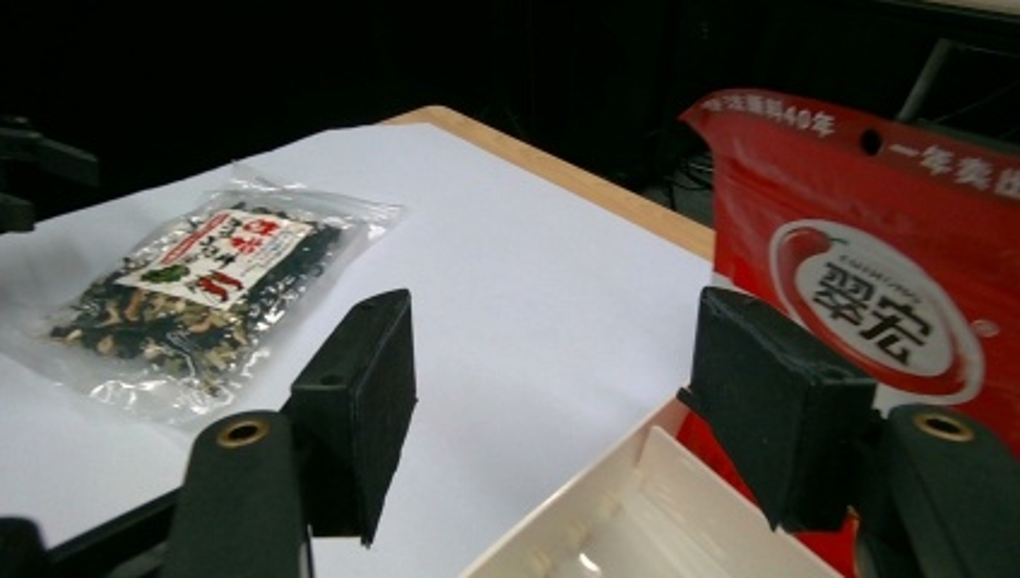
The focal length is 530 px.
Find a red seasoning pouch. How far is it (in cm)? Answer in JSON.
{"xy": [869, 205], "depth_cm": 17.1}
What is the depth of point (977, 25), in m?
0.813
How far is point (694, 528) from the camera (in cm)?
26.9
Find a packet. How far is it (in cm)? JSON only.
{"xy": [155, 343], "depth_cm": 35.9}
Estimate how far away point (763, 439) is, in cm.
7.8
